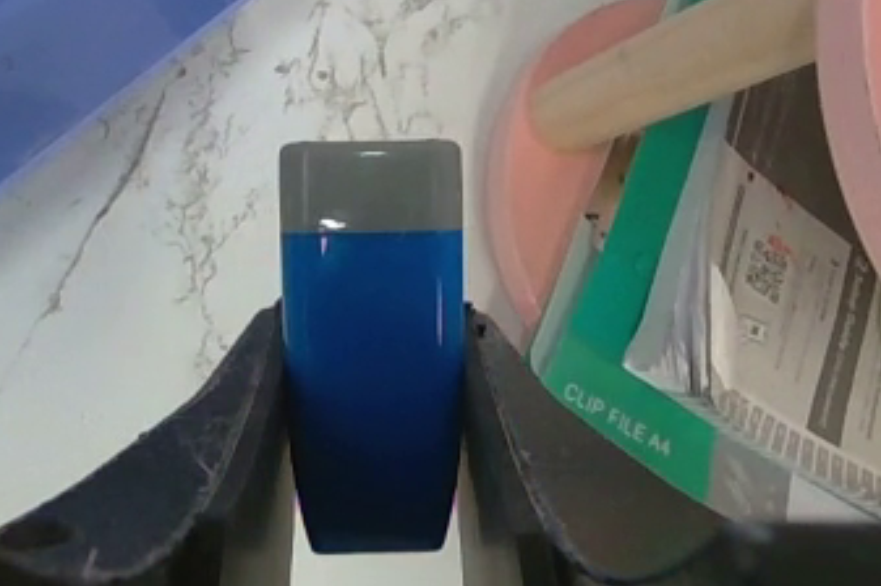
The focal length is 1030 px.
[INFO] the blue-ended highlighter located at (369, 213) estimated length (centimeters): 5.1
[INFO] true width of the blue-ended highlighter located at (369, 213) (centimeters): 2.2
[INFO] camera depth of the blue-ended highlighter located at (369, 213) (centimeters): 12.1
